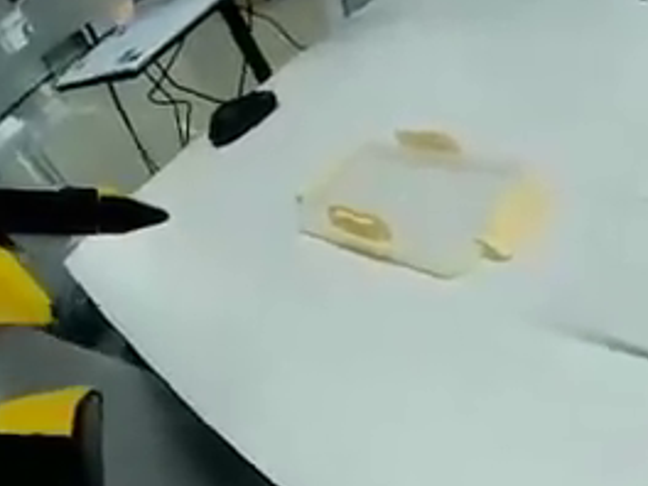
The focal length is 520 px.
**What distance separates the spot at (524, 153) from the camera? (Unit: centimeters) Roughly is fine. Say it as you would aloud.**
Thirty-seven centimetres.

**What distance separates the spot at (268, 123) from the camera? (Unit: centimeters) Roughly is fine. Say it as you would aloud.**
Sixty-three centimetres.

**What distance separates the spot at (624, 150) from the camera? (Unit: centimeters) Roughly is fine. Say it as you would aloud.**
Thirty-two centimetres.

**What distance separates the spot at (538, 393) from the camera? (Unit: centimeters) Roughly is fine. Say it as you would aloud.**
Twenty-four centimetres.

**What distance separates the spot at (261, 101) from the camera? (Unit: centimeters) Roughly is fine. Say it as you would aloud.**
Sixty-six centimetres.

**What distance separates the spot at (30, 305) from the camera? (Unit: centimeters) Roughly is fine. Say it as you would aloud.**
Nineteen centimetres.

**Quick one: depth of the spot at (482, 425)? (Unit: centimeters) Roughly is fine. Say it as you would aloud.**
Twenty-five centimetres.

